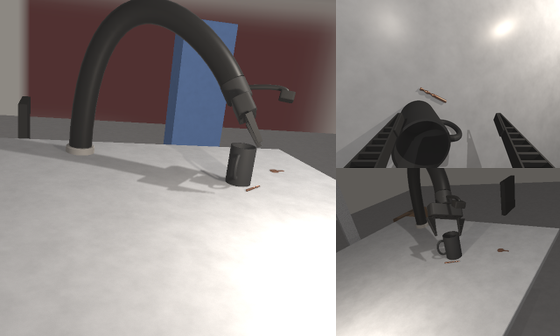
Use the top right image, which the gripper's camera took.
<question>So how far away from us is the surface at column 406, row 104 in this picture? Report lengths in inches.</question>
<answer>~9.2 inches</answer>
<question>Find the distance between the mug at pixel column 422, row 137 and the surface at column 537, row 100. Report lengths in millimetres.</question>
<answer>~379 millimetres</answer>
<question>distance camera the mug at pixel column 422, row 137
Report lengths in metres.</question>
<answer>~0.218 metres</answer>
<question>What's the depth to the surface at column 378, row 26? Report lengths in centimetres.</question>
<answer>~20.8 centimetres</answer>
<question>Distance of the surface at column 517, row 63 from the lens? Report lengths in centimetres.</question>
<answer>~32.6 centimetres</answer>
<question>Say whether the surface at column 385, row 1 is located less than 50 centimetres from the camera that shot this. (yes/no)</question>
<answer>Yes</answer>
